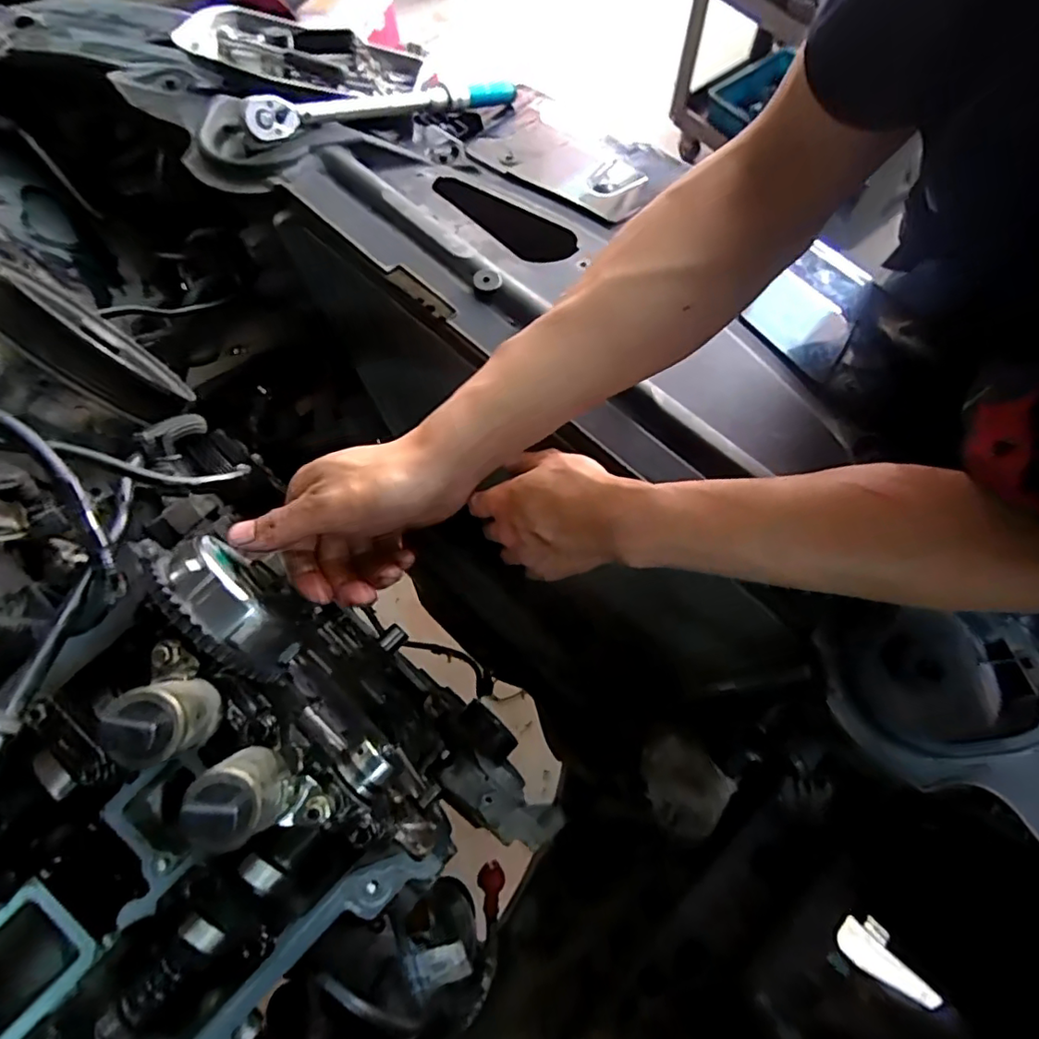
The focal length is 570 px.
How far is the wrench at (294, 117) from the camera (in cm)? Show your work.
Opposite edges: (242, 118), (514, 102)
True size across the line of sight ≈ 26.4 cm
Apparent size = sqrt((514 - 242)^2 + (118 - 102)^2) = 272 px
Distance = focal length * true size / apparent size = 570 * 26.4 / 272 = 55.3 cm
